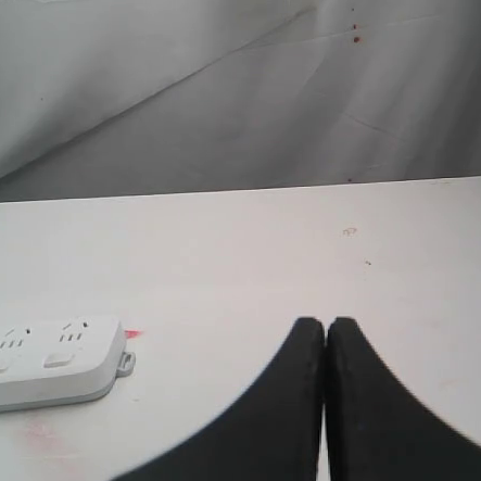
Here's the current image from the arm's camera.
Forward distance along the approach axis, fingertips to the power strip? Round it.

22 cm

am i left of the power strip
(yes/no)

no

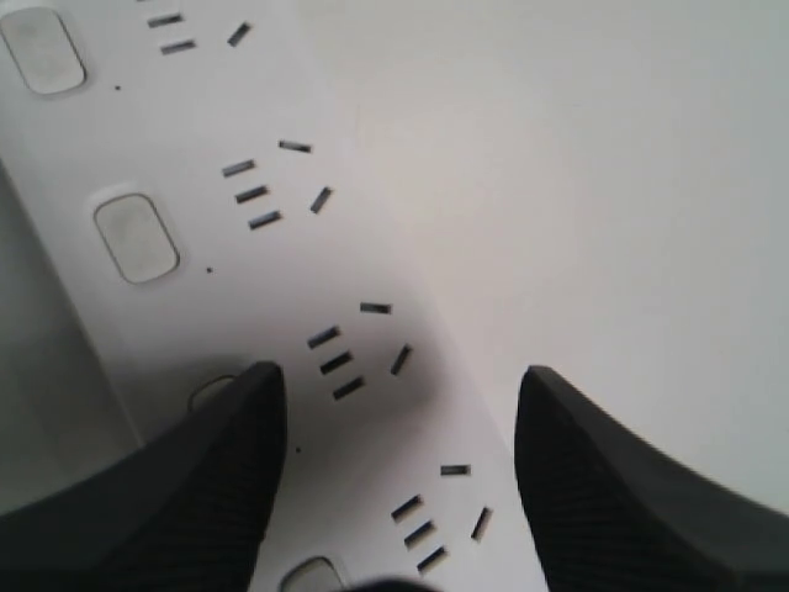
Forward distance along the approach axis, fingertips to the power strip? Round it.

3 cm

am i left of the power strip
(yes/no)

no

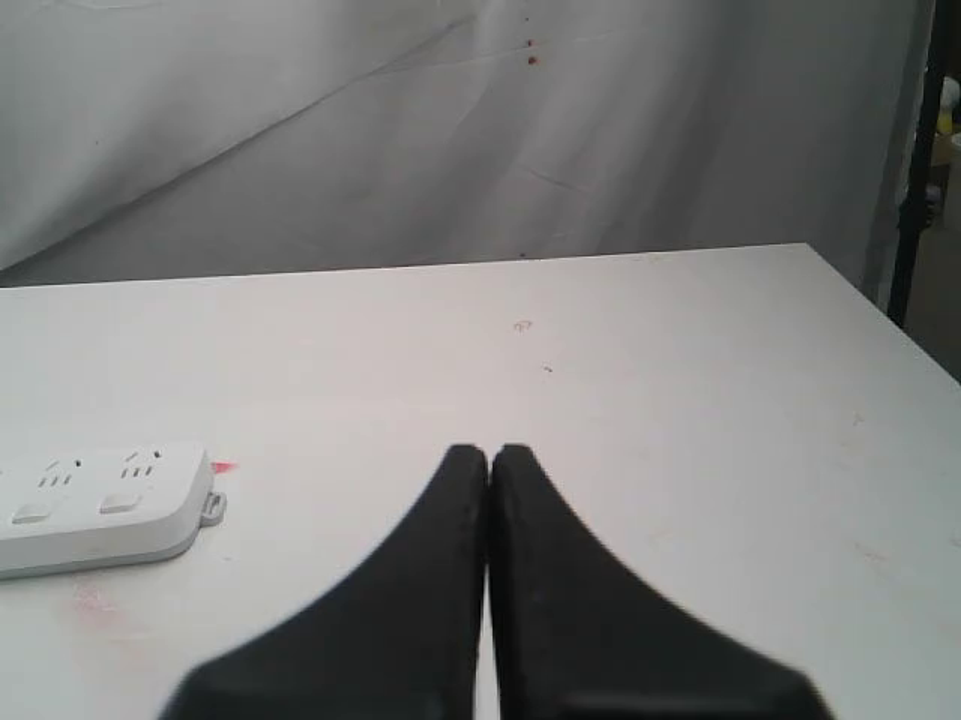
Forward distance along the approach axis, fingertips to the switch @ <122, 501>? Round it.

22 cm

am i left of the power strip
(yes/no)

no

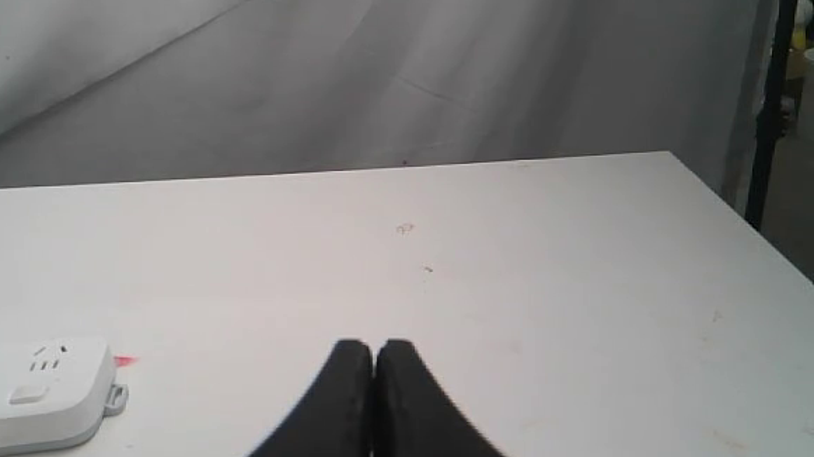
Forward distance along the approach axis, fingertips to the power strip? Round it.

22 cm

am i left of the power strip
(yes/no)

no

